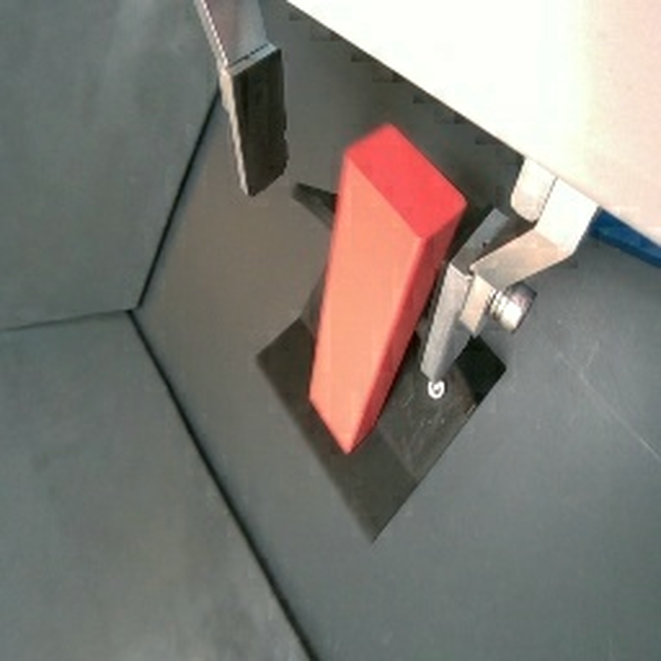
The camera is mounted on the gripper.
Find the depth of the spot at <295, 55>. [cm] The depth is 29.1 centimetres.
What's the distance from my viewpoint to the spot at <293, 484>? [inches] Depth: 12.6 inches.
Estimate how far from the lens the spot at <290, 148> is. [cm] Close to 29.9 centimetres.
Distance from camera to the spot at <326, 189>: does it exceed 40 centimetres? no
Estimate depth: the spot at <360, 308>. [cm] It's about 17.9 centimetres away.
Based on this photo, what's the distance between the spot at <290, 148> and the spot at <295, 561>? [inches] ~9.6 inches
